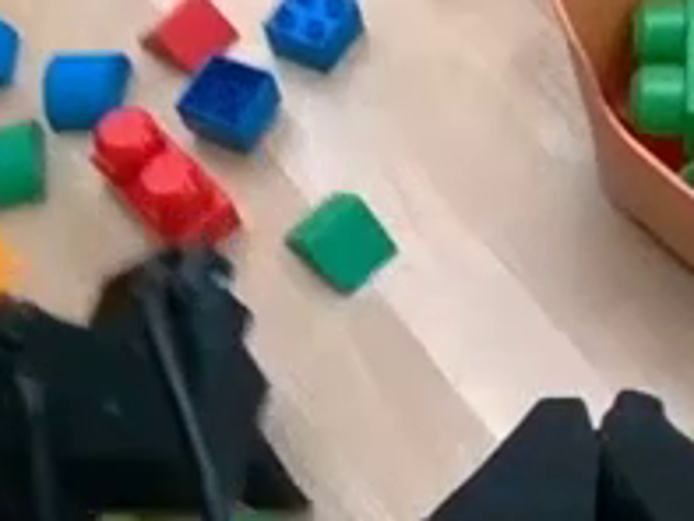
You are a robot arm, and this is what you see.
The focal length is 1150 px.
Depth reading at pixel (428,202)? (Unit: mm)

478 millimetres

Taking depth into account, what's the distance between pixel (368,19) and pixel (255,89)? (Unit: mm)

67 millimetres

Depth to pixel (368,19), please. (Unit: mm)

535 millimetres

Taking depth into account, what's the distance between pixel (456,132) and pixel (163,121)? (Unit: mm)

132 millimetres

How far is pixel (255,89) from where the picture was taken? (Unit: mm)

510 millimetres

Any idea how far pixel (248,40) is from pixel (350,329)? (Unit: mm)

161 millimetres

Depth of pixel (350,329) from the viewer? (Unit: mm)

456 millimetres

